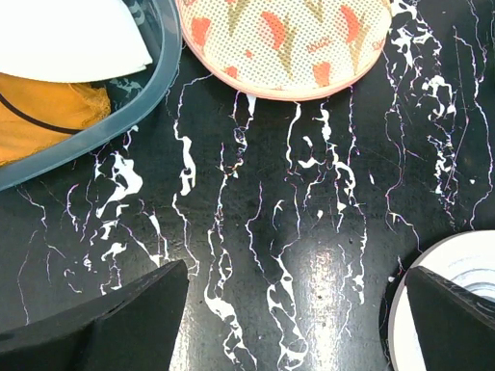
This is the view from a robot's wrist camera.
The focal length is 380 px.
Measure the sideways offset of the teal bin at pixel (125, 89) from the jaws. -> Left by 15.6 centimetres.
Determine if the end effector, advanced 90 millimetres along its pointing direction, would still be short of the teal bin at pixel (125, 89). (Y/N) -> Y.
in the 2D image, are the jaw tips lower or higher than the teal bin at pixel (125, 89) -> Lower.
